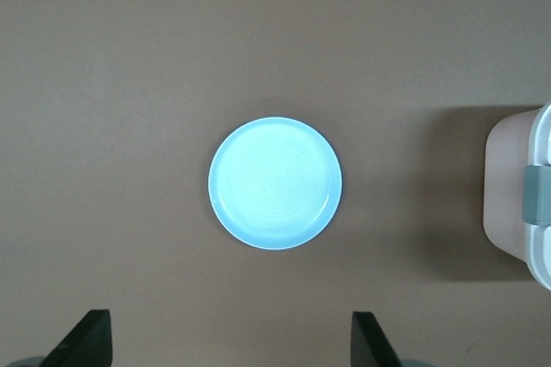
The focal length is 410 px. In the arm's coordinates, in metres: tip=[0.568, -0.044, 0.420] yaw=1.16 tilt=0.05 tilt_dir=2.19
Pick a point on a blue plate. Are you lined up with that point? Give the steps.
Blue plate: pixel (276, 176)
Spot straight below the gripper: (243, 210)
Gap right in the image: about 0.048 m
Gap up in the image: about 0.047 m
Image right, in the arm's axes = (cos(yaw), sin(yaw)) = (cos(1.16), sin(1.16)) = (0.399, 0.917)
Image up, in the arm's axes = (-sin(yaw), cos(yaw)) = (-0.917, 0.399)
Move = gap right * image right + gap up * image up = 0.048 * (0.399, 0.917) + 0.047 * (-0.917, 0.399) = (-0.024, 0.063) m
Goal = tip + move = (0.568, -0.044) + (-0.024, 0.063) = (0.544, 0.019) m
Length of the move = sqrt((-0.024)^2 + 0.063^2) = 0.067 m
Lined up (within 0.02 m)? 0.067 >= 0.02, so no
